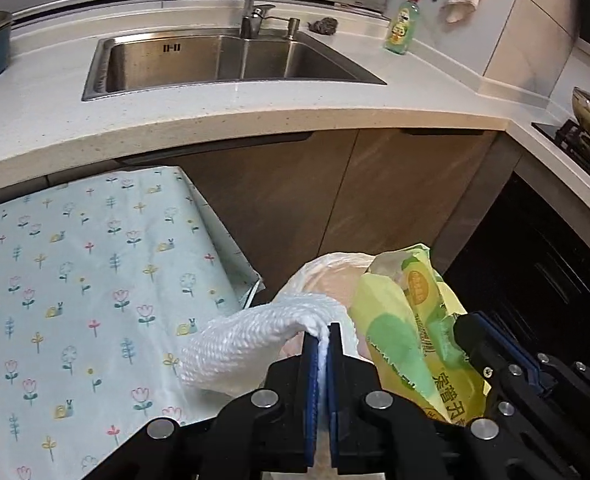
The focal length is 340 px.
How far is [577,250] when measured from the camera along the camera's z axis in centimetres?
64.8

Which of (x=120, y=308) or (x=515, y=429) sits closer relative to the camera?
(x=515, y=429)

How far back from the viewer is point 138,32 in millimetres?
695

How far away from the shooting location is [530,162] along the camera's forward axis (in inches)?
28.52

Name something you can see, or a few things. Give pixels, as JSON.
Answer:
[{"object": "white dimpled paper towel", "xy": [234, 355]}]

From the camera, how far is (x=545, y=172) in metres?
0.69

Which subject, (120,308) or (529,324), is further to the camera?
(529,324)

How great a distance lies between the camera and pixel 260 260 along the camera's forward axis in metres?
0.72

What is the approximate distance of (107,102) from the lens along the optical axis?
0.40 m

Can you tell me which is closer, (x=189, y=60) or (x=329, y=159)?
(x=329, y=159)

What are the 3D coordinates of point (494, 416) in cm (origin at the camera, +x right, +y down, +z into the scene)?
(6.8, 6.1, 9.0)

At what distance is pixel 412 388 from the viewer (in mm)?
138

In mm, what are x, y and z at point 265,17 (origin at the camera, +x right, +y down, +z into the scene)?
(-91, -586, 757)

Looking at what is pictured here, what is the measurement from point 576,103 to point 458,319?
1043mm

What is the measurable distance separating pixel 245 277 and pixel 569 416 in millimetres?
562

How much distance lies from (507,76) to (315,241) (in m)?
0.81

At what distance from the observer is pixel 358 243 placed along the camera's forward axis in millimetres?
868

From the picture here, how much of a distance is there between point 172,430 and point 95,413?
21.1 cm
